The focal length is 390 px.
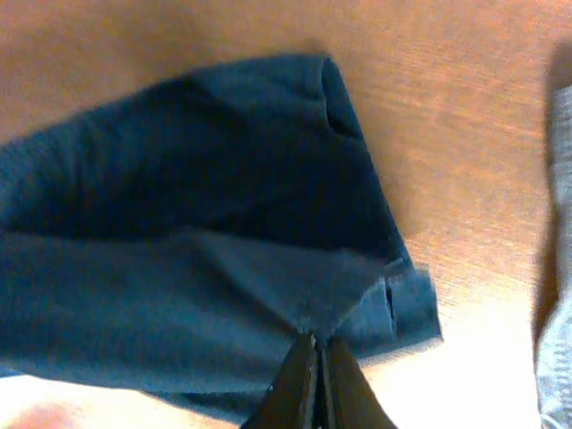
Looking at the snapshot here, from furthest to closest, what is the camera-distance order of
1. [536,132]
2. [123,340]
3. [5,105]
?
[5,105], [123,340], [536,132]

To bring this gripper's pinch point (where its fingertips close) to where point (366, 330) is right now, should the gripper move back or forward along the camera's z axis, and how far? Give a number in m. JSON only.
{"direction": "forward", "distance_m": 0.209}

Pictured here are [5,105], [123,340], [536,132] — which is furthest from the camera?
[5,105]

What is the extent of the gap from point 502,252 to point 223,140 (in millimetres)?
249

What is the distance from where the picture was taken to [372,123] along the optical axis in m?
0.311

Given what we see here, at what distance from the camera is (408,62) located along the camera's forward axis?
0.985 ft

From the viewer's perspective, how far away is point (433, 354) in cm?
31.2

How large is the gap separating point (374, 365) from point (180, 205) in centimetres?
21.9

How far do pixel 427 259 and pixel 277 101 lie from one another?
18.1cm

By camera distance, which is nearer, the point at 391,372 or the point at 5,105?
the point at 391,372

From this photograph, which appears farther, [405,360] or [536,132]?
[405,360]

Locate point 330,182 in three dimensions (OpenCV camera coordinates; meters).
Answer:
(0.038, -0.026, 0.318)

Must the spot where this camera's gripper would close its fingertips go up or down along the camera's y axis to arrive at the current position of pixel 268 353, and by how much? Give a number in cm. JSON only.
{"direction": "down", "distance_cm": 7.2}

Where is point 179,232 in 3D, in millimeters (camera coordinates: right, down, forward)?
(-90, 16, 340)

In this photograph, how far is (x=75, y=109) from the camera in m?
0.386

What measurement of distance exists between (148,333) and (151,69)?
0.230 meters

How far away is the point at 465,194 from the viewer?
0.970 ft

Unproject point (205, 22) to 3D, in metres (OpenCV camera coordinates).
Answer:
(-0.070, -0.169, 0.344)

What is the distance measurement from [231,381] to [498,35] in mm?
338

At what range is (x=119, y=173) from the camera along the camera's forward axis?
0.370 metres

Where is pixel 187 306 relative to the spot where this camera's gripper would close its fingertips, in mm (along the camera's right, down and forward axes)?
(-83, 37, 213)

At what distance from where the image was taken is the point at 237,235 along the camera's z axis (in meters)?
0.335

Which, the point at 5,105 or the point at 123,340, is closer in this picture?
the point at 123,340

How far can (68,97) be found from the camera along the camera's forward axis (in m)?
0.387

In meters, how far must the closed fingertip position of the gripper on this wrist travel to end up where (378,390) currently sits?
0.270

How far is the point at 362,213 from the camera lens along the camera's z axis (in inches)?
12.24

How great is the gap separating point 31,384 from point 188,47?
0.381 metres
